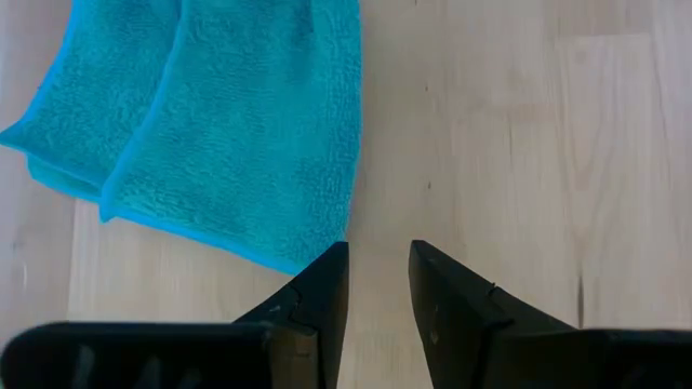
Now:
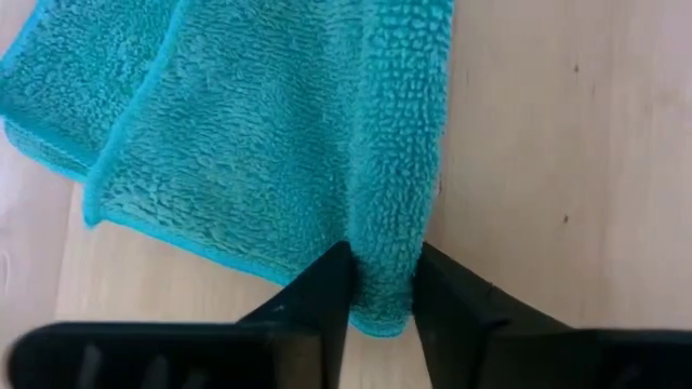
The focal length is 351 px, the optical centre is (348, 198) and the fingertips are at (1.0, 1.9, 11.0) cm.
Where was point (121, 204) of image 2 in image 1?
[129, 203]
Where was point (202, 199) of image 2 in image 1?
[188, 196]
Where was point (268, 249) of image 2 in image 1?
[234, 227]
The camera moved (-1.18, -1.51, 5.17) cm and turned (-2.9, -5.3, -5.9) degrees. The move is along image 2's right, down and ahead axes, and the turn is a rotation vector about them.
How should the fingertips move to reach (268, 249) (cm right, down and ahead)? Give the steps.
Match in image 1: (234, 227)
Lens distortion: small
Corrected for the turn = (234, 227) rotated by (2.9, 5.3, 5.9) degrees = (268, 199)
Parallax in y = 199 - 249 = -50 px
Pixels from centre = 199 - 198 = 1 px
Depth = (focal length * move down - pixels from centre * move ahead) / parallax = (351 * (-1.51) - 1 * 5.17) / (-50) = (-530.01 - 5.17) / (-50) = -535.18 / (-50) = 10.7 cm
Right of the camera = (x - centre x) * depth / focal length = (268 - 348) * 10.7 / 351 = -2.4 cm
Down from the camera = (y - centre y) * depth / focal length = (249 - 198) * 10.7 / 351 = 1.6 cm
From the fingertips = (right, down, depth) - fingertips = (-2.4, 1.6, 10.7) - (1.0, 1.9, 11.0) = (-3.4, -0.3, -0.3) cm
Would closing now pinch that exact spot? maybe
